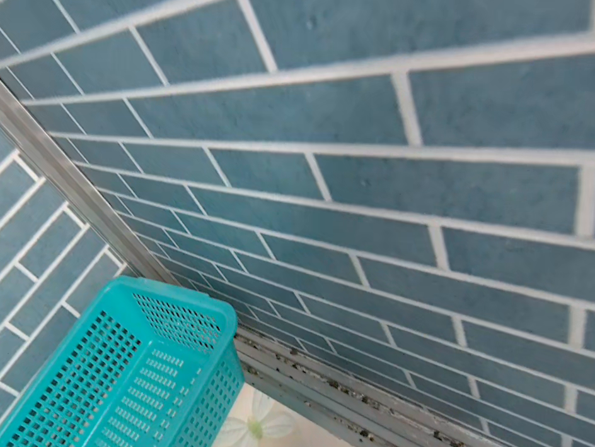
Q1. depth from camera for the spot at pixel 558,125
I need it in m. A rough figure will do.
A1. The camera is 0.17 m from the spot at pixel 558,125.

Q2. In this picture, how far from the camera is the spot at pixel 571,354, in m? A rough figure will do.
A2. The spot at pixel 571,354 sits about 0.26 m away.

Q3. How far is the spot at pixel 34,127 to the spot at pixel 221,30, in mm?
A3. It's about 366 mm.

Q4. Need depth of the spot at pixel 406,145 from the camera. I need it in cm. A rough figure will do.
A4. 21 cm from the camera.

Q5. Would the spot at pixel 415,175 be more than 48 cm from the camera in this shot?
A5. no

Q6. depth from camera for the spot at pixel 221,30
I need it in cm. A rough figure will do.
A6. Looks like 22 cm.

